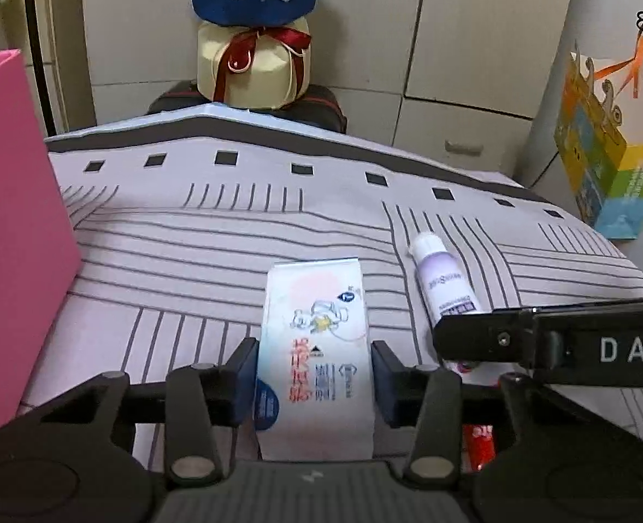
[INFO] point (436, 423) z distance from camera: 75 millimetres
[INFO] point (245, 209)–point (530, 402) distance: 198 millimetres
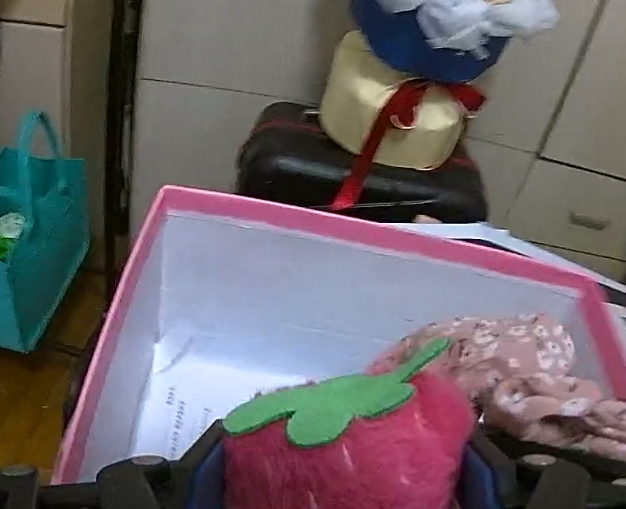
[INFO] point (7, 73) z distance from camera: 1028 millimetres
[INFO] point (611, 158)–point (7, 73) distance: 1184 millimetres
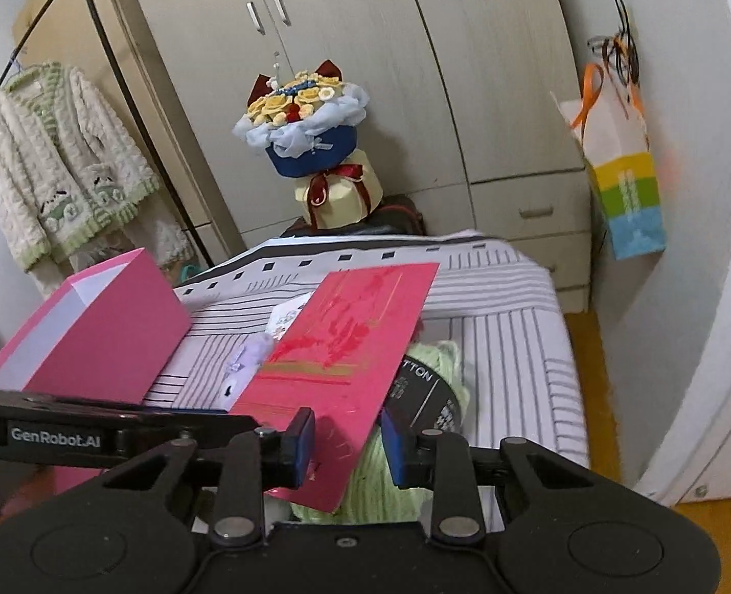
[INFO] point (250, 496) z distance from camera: 62 millimetres
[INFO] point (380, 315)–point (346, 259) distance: 276 millimetres
